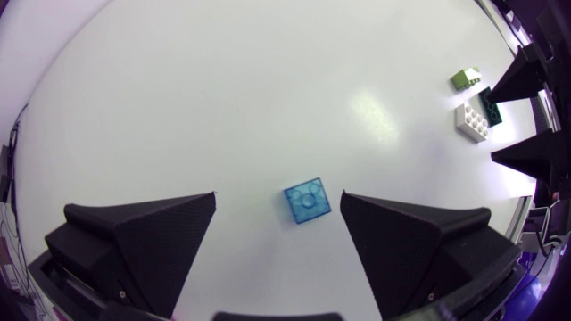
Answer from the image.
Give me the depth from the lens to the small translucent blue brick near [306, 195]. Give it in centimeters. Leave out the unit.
16.0

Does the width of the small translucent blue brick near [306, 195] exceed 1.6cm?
yes

